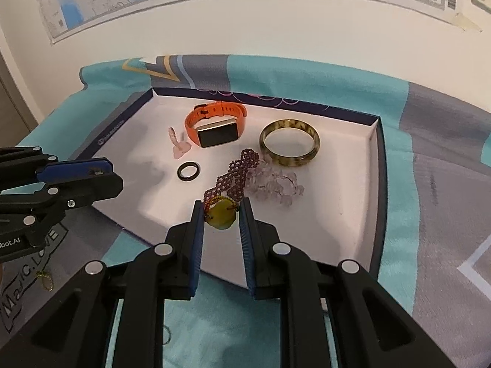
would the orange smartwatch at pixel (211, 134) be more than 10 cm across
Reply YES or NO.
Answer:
NO
